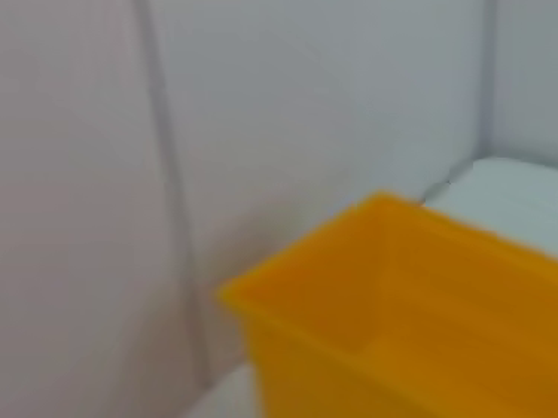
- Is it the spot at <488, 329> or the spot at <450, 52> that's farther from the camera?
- the spot at <450, 52>
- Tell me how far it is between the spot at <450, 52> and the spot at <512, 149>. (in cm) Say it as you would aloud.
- fourteen centimetres
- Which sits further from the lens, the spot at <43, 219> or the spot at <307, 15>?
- the spot at <307, 15>
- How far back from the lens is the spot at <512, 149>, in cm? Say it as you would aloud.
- eighty-seven centimetres
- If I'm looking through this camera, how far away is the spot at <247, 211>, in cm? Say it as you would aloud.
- sixty centimetres
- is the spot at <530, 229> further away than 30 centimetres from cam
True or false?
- true
